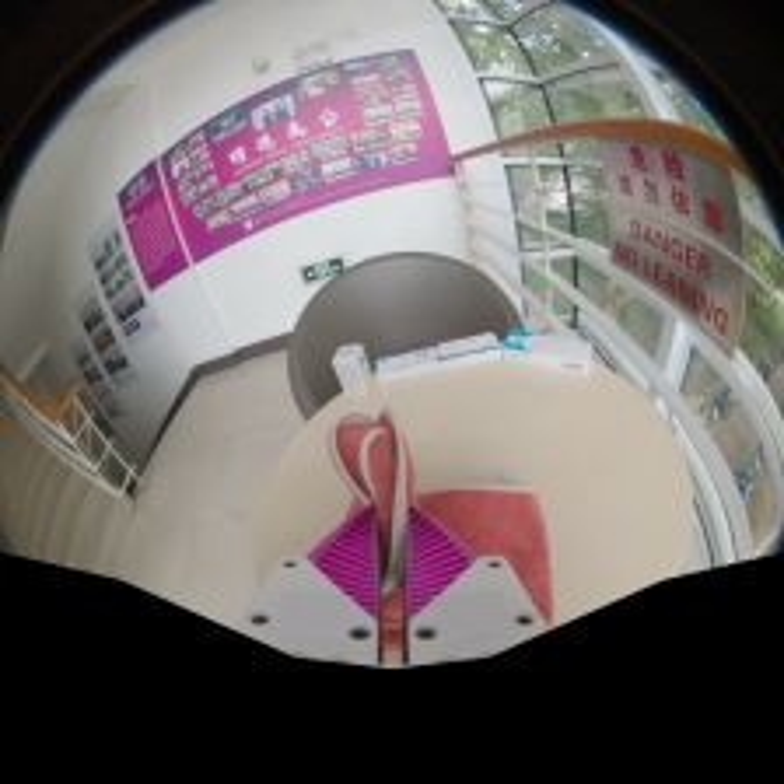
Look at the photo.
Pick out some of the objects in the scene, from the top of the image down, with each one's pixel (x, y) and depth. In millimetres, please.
- green exit sign: [323, 271]; 2173 mm
- gray chair: [383, 306]; 1090 mm
- small white box: [484, 348]; 506 mm
- small white box: [554, 351]; 448 mm
- small white box: [418, 362]; 525 mm
- small white box: [351, 365]; 495 mm

